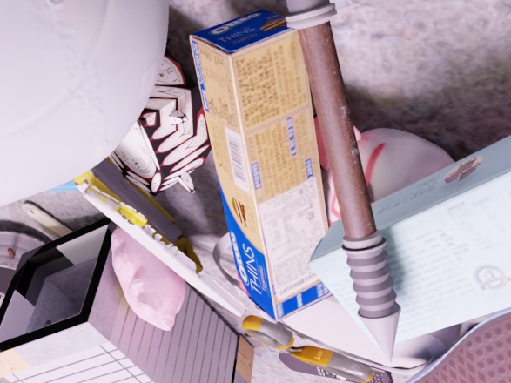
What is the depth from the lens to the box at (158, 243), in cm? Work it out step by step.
Edge pixels: (85, 171), (245, 317)
Physical span parallel to the image plane ≈ 17.9 cm
Apparent span = √((245 − 85)² + (317 − 171)²) = 217 px
Focal length ≈ 800 px
Distance = focal length × physical span / apparent span = 800 × 17.9 / 217 = 66.0 cm
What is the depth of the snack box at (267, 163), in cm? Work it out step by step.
Edge pixels: (240, 16), (299, 311)
Physical span parallel to the image plane ≈ 20.3 cm
Apparent span = √((299 − 240)² + (311 − 16)²) = 301 px
Distance = focal length × physical span / apparent span = 800 × 20.3 / 301 = 54.0 cm
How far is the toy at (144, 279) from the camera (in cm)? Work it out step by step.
Edge pixels: (110, 246), (182, 306)
Physical span parallel to the image plane ≈ 8.6 cm
Apparent span = √((182 − 110)² + (306 − 246)²) = 94 px
Distance = focal length × physical span / apparent span = 800 × 8.6 / 94 = 73.2 cm
